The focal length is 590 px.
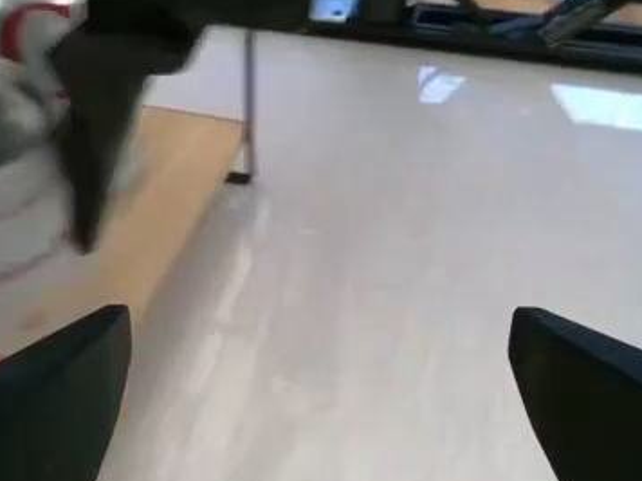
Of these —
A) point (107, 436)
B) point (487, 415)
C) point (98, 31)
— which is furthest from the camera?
point (487, 415)

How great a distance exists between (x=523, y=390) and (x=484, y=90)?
450mm

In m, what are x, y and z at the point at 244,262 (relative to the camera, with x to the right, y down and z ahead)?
(-0.047, 0.013, 0.347)

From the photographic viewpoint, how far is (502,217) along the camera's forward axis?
39.5cm

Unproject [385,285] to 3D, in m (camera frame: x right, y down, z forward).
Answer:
(0.035, 0.026, 0.342)

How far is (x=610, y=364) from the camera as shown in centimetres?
8.5

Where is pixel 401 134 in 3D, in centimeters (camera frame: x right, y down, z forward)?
(6.0, -8.2, 46.1)

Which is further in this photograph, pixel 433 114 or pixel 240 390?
pixel 433 114

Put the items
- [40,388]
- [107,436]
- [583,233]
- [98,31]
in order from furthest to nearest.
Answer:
[583,233]
[98,31]
[107,436]
[40,388]

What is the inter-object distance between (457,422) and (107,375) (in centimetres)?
22.2

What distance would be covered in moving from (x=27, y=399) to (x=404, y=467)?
0.223 metres

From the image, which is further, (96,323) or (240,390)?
(240,390)

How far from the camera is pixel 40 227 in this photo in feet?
0.476

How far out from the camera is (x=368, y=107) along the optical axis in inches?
19.11

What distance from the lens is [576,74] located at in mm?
547

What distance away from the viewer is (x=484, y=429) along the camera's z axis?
0.916 ft

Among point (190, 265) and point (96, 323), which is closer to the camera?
point (96, 323)

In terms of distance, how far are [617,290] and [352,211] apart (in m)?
0.158

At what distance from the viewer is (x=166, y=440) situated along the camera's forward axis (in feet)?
0.852

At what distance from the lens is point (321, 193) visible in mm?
400

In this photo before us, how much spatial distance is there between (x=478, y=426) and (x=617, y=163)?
0.860 ft

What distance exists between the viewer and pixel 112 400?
0.093 m

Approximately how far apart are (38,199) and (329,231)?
0.244 m
